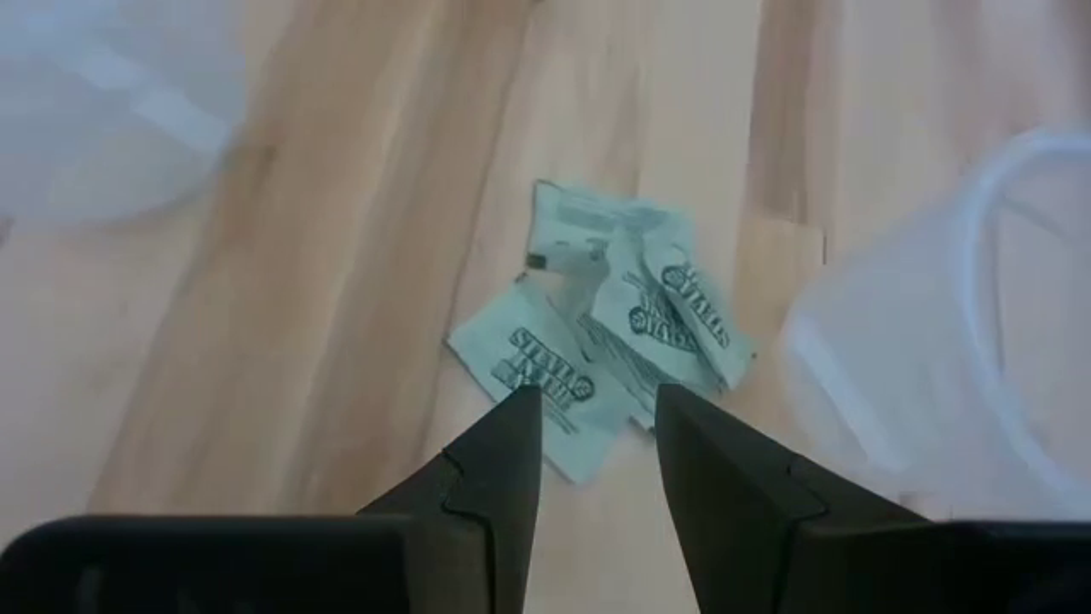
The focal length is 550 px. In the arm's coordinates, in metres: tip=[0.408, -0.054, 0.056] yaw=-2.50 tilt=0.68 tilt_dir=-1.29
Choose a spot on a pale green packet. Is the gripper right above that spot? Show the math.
Pale green packet: at (517, 348)
Where the gripper would land: (519, 424)
Error right in the picture ≈ -0.002 m
Error up in the picture ≈ 0.024 m
Picture right, in the arm's axes = (cos(yaw), sin(yaw)) = (cos(-2.50), sin(-2.50)) = (-0.801, -0.598)
Picture up, in the arm's axes = (-sin(yaw), cos(yaw)) = (0.598, -0.801)
Move = error right × picture right + error up × picture up = -0.002 × (-0.801, -0.598) + 0.024 × (0.598, -0.801) = (0.016, -0.018) m
Target = tip + move = (0.408, -0.054) + (0.016, -0.018) = (0.424, -0.072) m
Length of the move = √(0.016² + (-0.018)²) = 0.024 m
Lined up (within 0.02 m)? 0.024 ≥ 0.02, so no
